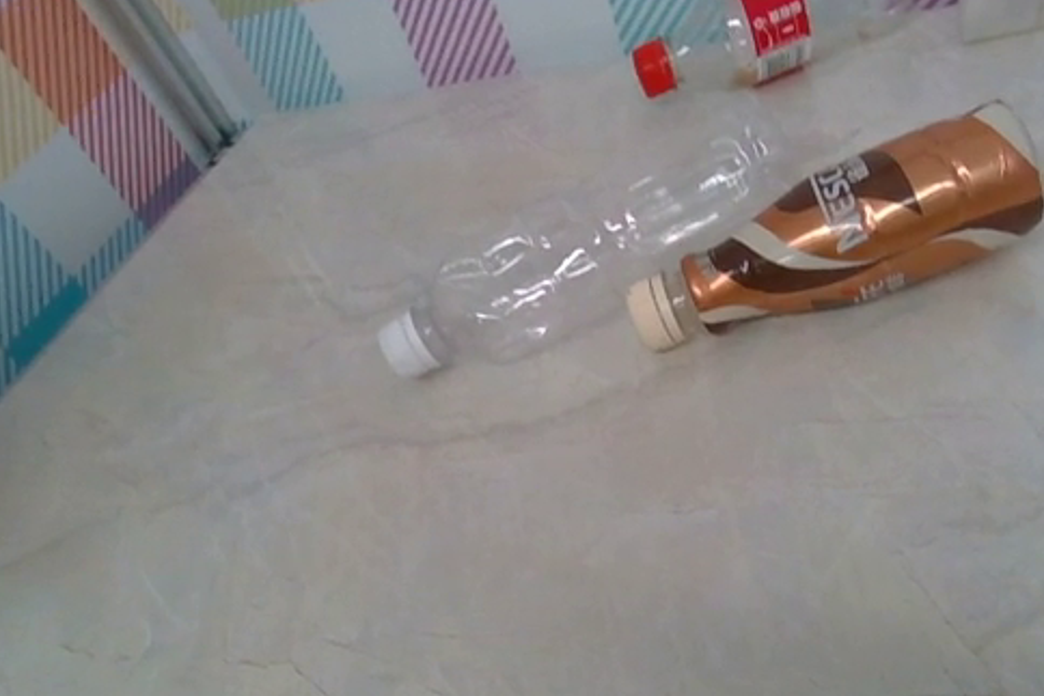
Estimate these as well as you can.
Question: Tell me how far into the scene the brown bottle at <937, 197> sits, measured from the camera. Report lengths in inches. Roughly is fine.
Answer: Estimated at 12 inches.

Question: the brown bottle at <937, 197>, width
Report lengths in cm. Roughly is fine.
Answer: 6 centimetres wide.

